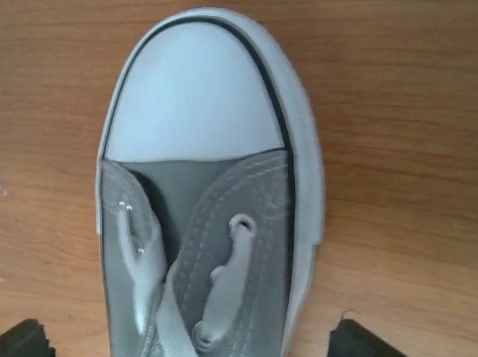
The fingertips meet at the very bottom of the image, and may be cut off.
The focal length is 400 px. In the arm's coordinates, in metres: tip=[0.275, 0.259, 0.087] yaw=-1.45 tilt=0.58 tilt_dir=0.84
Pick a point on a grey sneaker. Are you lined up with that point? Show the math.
Grey sneaker: pixel (210, 191)
Where the gripper would land: (214, 318)
Error right in the image ≈ -0.004 m
Error up in the image ≈ 0.036 m
Image right, in the arm's axes = (cos(yaw), sin(yaw)) = (cos(-1.45), sin(-1.45)) = (0.121, -0.993)
Image up, in the arm's axes = (-sin(yaw), cos(yaw)) = (0.993, 0.121)
Move = error right × image right + error up × image up = -0.004 × (0.121, -0.993) + 0.036 × (0.993, 0.121) = (0.035, 0.008) m
New position = tip + move = (0.275, 0.259) + (0.035, 0.008) = (0.310, 0.267) m
Length of the move = √(0.035² + 0.008²) = 0.036 m
Lined up (within 0.02 m)? 0.036 ≥ 0.02, so no
